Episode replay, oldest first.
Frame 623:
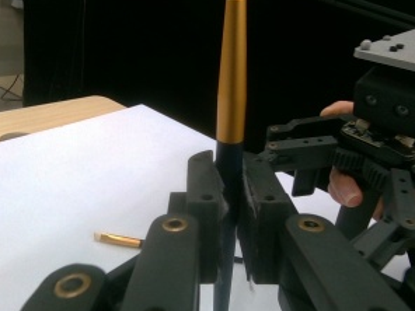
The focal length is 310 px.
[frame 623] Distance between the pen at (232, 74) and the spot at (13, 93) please 209.5 cm
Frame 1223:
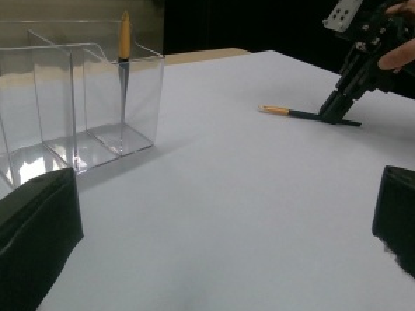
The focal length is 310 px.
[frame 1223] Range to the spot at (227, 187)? 26.1 cm
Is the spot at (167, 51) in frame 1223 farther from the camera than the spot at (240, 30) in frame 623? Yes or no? yes
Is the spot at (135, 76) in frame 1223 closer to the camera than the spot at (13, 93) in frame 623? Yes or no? yes
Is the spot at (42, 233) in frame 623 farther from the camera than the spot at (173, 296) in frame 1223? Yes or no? yes
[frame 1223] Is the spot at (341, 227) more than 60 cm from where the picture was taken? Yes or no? no
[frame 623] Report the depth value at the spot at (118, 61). 133.8 cm
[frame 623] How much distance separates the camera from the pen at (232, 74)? 8.4 cm
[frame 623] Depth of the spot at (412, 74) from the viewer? 19.8 cm
